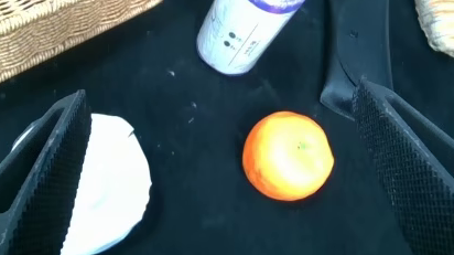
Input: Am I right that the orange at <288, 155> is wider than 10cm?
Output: Nope
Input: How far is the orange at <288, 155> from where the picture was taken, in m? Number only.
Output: 0.283
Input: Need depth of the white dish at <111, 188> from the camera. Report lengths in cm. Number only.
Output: 25.5
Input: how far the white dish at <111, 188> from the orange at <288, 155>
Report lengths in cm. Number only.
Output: 13.8
